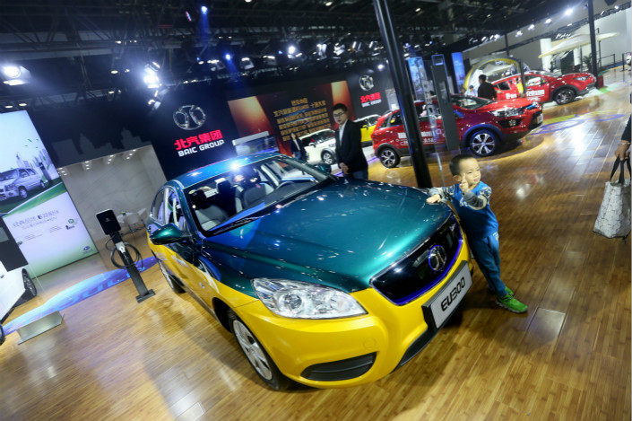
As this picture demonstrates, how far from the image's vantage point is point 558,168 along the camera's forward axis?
456 centimetres

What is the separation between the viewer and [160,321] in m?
3.36

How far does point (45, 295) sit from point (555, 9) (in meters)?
20.8

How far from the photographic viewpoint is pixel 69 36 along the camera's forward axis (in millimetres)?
6484

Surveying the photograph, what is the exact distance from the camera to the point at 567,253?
256 centimetres

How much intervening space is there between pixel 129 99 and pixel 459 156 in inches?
413

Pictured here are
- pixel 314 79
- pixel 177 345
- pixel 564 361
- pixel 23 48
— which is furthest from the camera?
pixel 314 79

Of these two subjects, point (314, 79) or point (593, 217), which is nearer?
point (593, 217)

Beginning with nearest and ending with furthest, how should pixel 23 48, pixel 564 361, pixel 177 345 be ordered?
pixel 564 361 → pixel 177 345 → pixel 23 48

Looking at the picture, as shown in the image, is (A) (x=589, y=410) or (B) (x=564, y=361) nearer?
(A) (x=589, y=410)

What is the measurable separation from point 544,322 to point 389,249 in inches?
48.0

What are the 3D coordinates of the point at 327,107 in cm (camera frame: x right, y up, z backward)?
(56, 493, -1505)

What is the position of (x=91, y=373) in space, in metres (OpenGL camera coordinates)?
(-1.99, -1.45, -2.79)

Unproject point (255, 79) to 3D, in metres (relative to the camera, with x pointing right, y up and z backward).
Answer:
(-2.44, 5.23, -12.58)

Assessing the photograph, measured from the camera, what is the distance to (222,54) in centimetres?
895

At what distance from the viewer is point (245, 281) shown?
68.5 inches

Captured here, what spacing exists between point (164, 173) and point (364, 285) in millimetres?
10492

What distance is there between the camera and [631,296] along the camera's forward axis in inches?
78.4

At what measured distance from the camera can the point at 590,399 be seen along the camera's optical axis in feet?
4.83

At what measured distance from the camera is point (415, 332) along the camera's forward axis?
62.5 inches

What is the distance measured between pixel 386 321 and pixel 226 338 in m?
1.73

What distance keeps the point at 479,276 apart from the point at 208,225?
222cm

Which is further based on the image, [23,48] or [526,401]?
[23,48]
